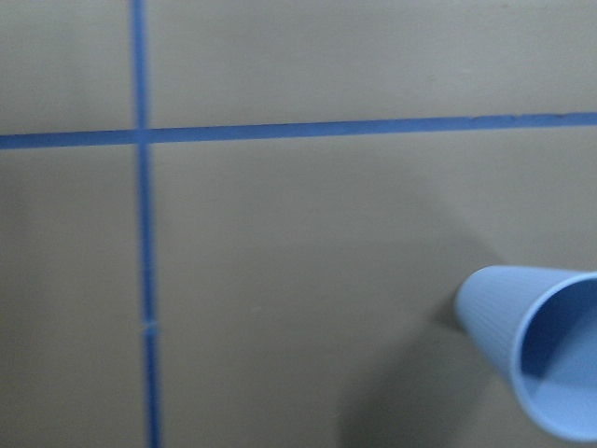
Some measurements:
Question: What distance is point column 12, row 423 from the camera at in centimeters?
Answer: 30.7 centimetres.

Question: Please tell me the depth of point column 487, row 394 as seen from the camera. (in centimeters)
Answer: 32.0 centimetres.

Question: What's the camera's distance to point column 497, row 204 in centimeters?
Answer: 31.1 centimetres.

Question: How far into the scene is point column 463, row 53, counting from the camera in centimeters?
Answer: 30.4 centimetres.

